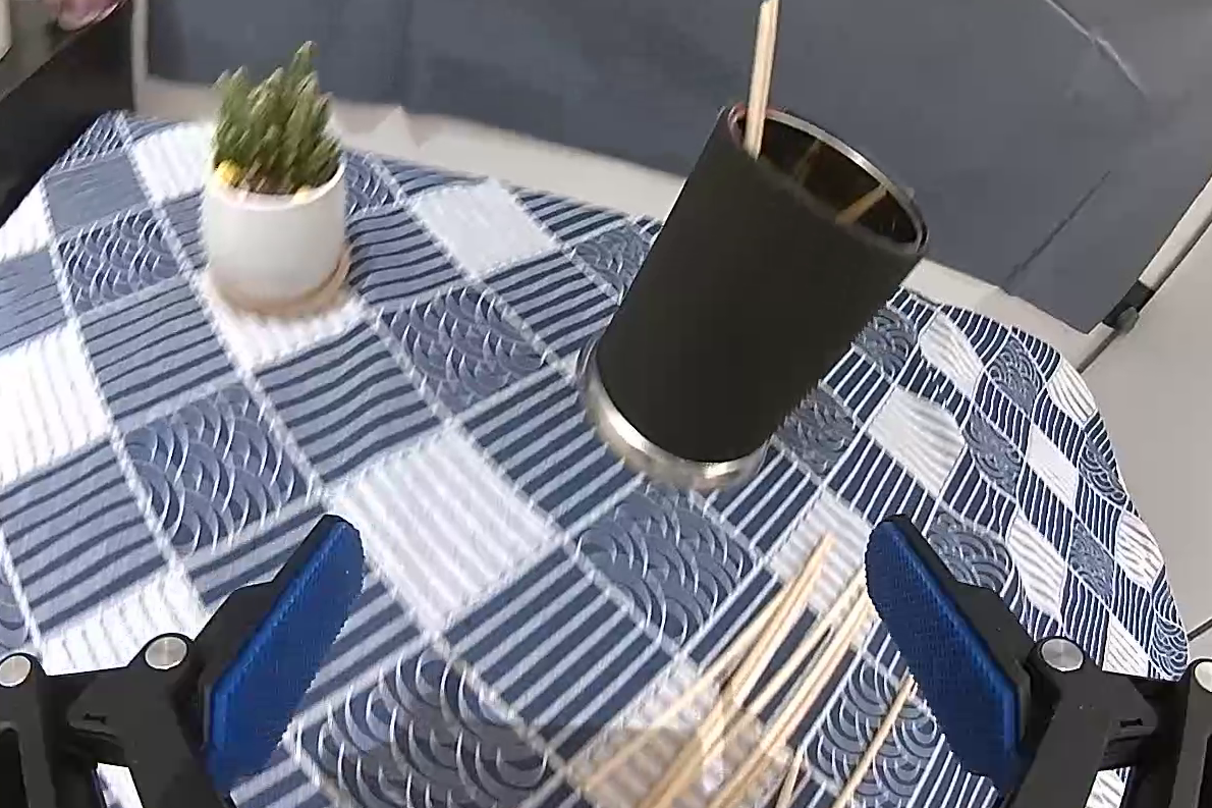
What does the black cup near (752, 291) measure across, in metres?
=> I'd say 0.095 metres.
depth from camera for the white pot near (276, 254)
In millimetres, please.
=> Close to 256 millimetres.
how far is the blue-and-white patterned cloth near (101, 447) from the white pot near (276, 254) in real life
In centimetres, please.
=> 12.2 centimetres
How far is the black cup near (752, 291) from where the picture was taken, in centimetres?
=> That's 23.9 centimetres.
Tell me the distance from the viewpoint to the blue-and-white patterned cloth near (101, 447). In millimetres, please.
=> Somewhere near 199 millimetres.
